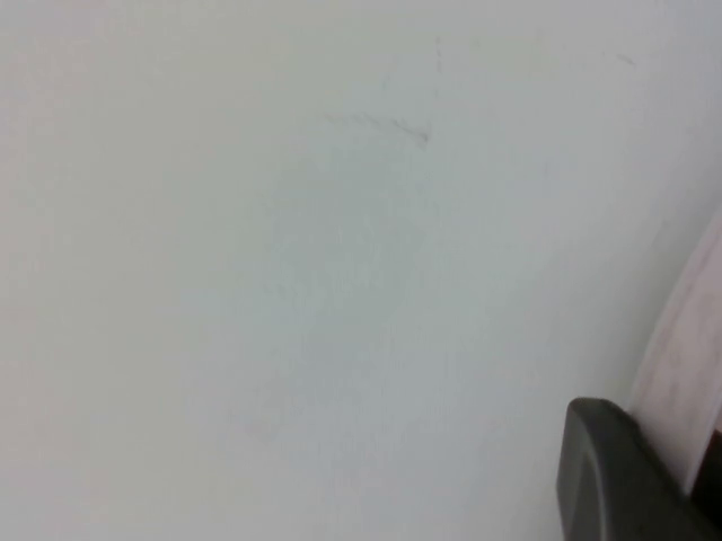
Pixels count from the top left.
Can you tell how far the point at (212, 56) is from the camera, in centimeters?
24.3 centimeters.
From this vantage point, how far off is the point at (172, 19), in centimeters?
24.0 centimeters.
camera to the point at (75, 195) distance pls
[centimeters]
24.1 centimeters.
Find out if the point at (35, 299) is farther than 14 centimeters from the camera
Yes.
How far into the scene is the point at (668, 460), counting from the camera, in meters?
0.094 meters.
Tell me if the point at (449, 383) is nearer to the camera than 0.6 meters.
Yes.
